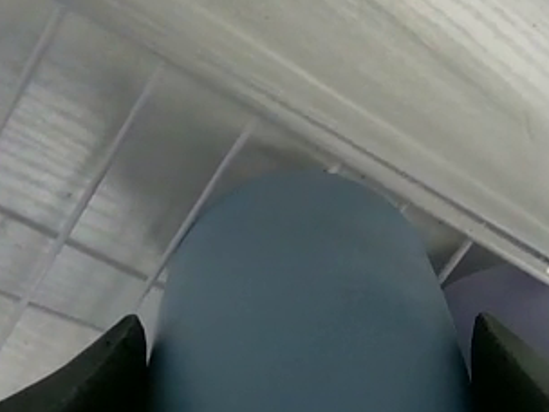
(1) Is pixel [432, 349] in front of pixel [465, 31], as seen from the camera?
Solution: Yes
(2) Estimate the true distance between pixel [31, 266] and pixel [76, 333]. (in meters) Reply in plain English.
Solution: They're about 0.03 meters apart.
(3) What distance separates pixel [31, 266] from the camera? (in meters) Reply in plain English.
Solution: Around 0.22 meters.
